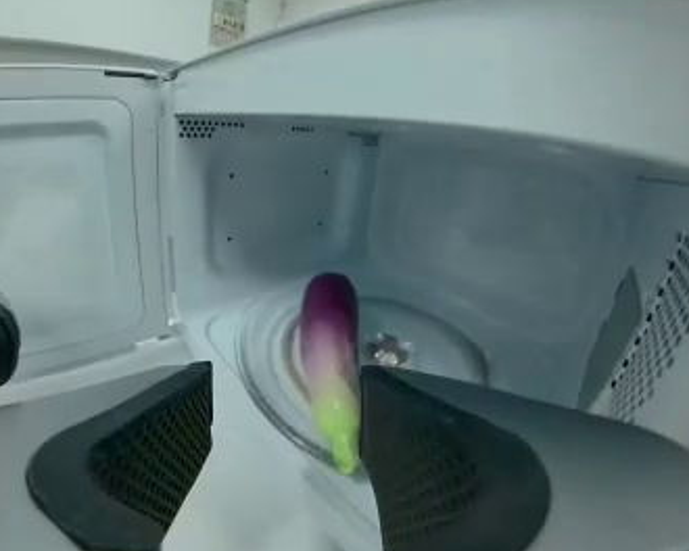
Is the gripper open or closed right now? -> It's open.
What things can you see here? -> I can see a microwave with its door open, a glass turntable, an eggplant and two dark gripper fingers.
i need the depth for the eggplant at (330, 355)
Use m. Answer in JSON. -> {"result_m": 0.208}
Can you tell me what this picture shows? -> A gripper with dark fingertips is reaching toward an open white microwave that has a purple and green toy-like eggplant on its glass turntable.
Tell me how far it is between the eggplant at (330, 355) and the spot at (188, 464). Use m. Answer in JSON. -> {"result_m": 0.130}
